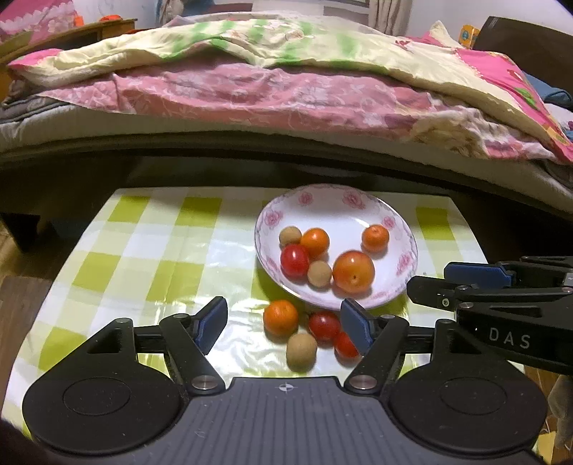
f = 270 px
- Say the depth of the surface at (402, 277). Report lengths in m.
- Approximately 0.263 m
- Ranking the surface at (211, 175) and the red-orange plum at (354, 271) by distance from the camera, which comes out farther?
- The surface at (211, 175)
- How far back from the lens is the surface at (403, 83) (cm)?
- Approximately 31.5 cm
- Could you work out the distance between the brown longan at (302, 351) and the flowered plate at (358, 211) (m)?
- Approximately 0.205 m
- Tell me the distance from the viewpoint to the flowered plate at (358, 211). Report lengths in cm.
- Approximately 34.6 cm
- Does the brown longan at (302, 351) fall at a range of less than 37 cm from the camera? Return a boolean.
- True
